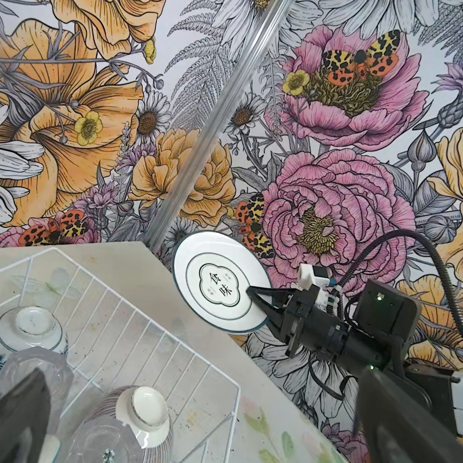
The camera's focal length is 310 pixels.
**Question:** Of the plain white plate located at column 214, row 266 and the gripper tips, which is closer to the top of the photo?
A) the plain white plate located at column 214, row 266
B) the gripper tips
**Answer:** A

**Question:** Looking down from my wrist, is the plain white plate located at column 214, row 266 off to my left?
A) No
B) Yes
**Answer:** A

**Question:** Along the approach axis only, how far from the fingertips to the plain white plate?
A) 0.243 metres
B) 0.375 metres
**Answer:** B

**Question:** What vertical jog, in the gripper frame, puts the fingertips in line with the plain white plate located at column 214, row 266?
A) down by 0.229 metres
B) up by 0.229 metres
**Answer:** A

